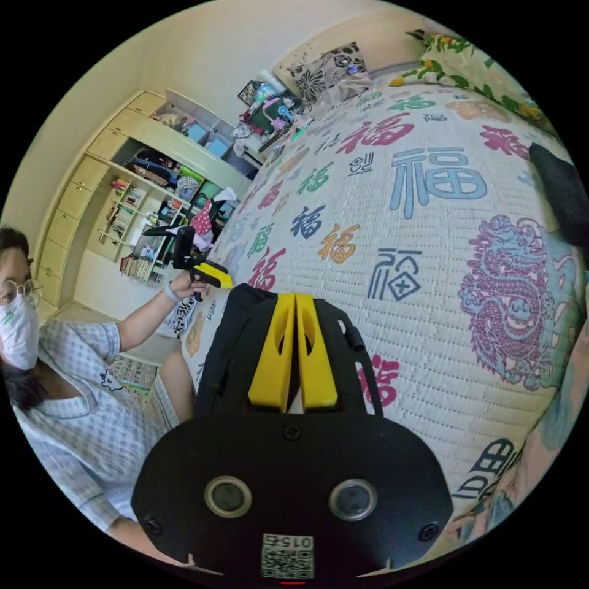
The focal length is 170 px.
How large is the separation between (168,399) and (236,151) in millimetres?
2401

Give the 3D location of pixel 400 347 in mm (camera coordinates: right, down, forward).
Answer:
(103, 46, 147)

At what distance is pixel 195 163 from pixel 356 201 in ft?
8.889

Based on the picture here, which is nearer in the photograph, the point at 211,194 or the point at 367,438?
the point at 367,438

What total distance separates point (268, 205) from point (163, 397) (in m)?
0.807

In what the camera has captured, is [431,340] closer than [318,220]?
Yes

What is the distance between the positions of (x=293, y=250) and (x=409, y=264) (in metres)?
0.211

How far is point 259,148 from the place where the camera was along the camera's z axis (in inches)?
58.86

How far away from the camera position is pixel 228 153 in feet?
6.698

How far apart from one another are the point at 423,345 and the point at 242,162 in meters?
3.276

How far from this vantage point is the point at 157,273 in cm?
206.3

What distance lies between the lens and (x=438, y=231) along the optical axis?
0.146 m

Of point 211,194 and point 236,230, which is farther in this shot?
point 211,194

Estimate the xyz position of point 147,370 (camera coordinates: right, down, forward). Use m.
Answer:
(-1.912, 0.904, 1.621)

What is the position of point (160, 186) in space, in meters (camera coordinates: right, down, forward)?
(-1.819, -1.522, 1.587)

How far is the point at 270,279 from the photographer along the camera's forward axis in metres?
0.341

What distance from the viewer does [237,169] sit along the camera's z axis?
226.2 cm

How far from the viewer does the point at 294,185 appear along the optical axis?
1.474ft

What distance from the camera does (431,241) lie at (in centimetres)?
15.1

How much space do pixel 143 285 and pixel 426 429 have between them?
3.289 metres

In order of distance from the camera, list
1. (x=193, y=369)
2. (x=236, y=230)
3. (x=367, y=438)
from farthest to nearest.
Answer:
(x=236, y=230), (x=193, y=369), (x=367, y=438)

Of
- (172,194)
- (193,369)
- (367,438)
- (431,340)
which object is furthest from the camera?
(172,194)

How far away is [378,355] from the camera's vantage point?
0.525 ft
